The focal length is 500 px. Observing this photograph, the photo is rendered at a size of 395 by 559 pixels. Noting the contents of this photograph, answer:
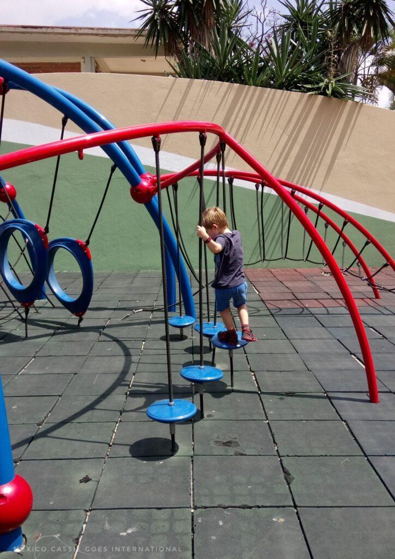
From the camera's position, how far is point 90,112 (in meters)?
5.04

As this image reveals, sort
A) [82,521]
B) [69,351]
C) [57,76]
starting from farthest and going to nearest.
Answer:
[57,76] → [69,351] → [82,521]

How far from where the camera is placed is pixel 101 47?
513 inches

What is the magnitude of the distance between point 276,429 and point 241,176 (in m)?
3.01

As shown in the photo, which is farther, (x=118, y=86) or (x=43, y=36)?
(x=43, y=36)

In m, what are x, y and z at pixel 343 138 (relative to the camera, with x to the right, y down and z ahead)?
(2.56, -2.46, 8.69)

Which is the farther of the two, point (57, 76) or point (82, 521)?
point (57, 76)

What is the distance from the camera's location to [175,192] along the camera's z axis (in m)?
4.64

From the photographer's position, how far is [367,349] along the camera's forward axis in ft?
11.9

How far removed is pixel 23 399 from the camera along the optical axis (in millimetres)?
3656

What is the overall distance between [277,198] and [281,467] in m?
6.64

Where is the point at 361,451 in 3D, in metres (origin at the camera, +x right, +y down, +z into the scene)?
(0.95, 0.99, 2.88)

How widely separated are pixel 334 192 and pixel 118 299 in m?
4.44

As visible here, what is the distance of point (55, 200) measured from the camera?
8.65 metres

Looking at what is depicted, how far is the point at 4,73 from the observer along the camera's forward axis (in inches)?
155

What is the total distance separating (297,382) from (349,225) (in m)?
5.69

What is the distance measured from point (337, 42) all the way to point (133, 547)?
1039 cm

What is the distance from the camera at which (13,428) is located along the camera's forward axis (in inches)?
127

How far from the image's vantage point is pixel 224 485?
254cm

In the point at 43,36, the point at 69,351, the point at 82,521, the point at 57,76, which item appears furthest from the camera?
the point at 43,36

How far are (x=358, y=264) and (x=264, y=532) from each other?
4.99m

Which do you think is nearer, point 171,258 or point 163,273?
point 163,273

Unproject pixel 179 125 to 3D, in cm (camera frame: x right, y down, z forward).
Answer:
(-12, -98, 316)
